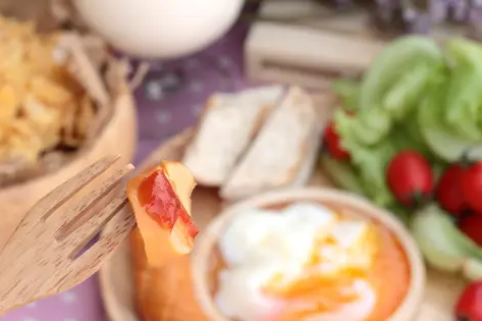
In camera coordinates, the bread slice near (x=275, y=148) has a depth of 0.668m.
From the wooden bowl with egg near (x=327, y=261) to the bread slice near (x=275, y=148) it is 0.094m.
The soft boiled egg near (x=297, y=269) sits 0.591m from the camera.
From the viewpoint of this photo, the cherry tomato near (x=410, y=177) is 0.631m away.
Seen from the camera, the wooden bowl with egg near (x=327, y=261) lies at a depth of 0.596m.
